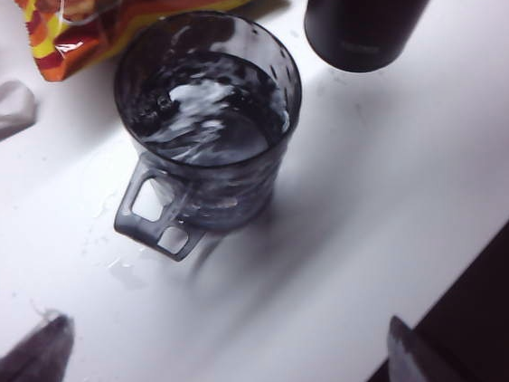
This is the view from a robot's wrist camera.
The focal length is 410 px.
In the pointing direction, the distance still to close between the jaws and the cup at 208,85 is 13.2 centimeters.
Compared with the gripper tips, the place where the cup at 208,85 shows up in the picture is higher.
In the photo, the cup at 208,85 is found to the left of the gripper.
